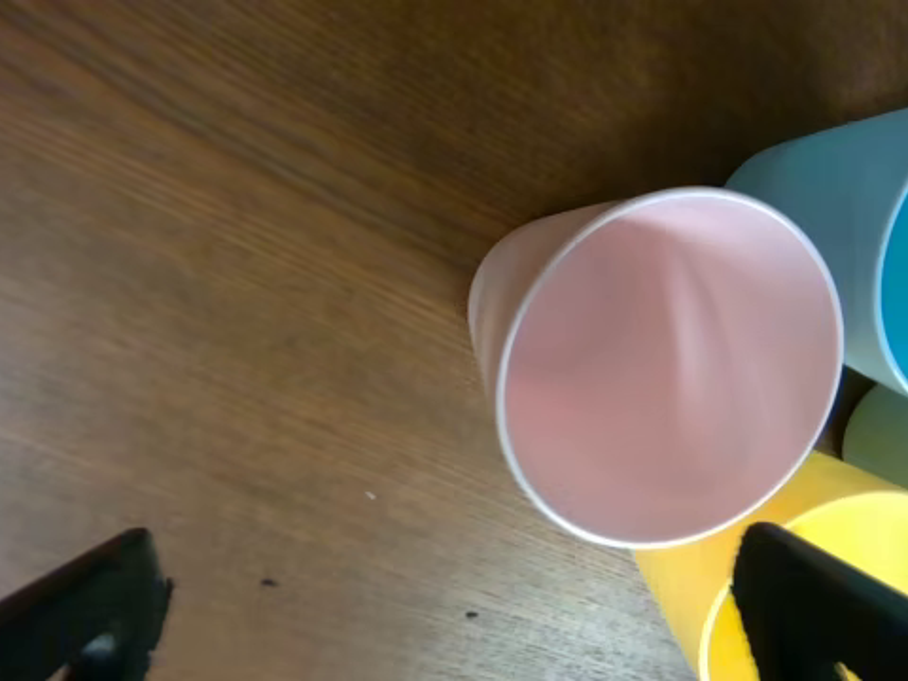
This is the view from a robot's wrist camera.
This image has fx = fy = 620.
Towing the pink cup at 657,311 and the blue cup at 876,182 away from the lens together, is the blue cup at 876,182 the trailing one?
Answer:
yes
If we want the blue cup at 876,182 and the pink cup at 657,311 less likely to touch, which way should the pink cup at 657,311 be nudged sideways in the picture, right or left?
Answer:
left
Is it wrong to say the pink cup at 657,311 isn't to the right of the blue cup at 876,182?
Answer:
no
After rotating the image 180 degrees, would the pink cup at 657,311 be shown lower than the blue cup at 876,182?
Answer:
no
